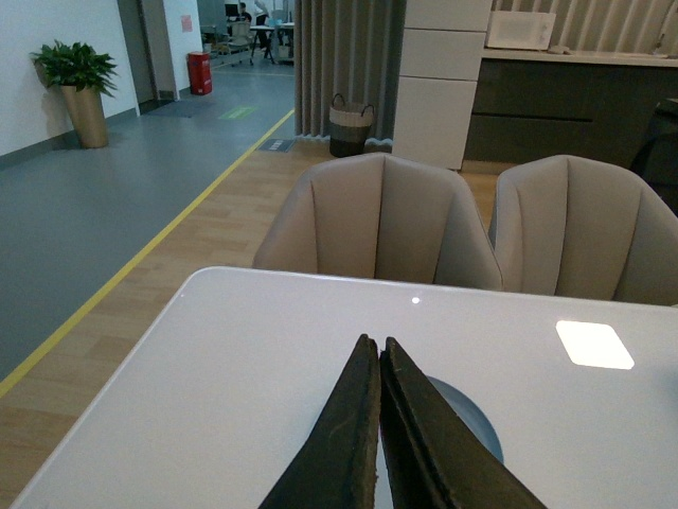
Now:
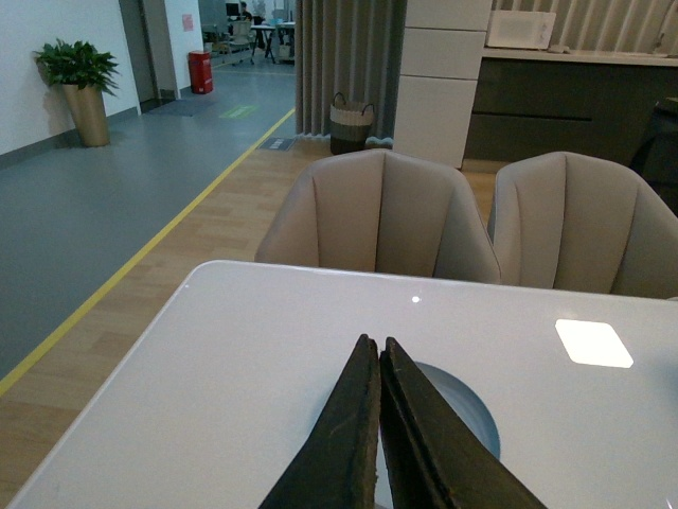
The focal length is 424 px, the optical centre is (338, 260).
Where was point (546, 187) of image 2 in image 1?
[547, 191]
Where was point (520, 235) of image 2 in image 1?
[522, 240]
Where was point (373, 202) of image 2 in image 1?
[372, 206]
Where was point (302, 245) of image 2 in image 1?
[300, 250]
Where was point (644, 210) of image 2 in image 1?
[647, 214]
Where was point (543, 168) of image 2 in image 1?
[545, 171]
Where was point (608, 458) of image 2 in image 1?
[614, 473]
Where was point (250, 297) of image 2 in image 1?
[248, 304]
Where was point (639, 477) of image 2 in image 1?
[646, 493]
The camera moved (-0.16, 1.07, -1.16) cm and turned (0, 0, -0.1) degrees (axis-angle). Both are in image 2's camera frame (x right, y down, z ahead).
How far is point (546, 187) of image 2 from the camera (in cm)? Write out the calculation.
Match in image 1: (547, 191)
Lens distortion: small
Corrected for the turn = (547, 191) rotated by (0, 0, 0.1) degrees = (547, 191)
Shift in y = 191 − 187 = 4 px, too small to triangulate
Depth by eye ≈ 87.3 cm
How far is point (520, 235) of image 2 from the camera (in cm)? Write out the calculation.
Match in image 1: (522, 240)
Lens distortion: small
Corrected for the turn = (522, 240) rotated by (0, 0, 0.1) degrees = (522, 240)
Shift in y = 240 − 235 = 5 px, too small to triangulate
Depth by eye ≈ 87.1 cm
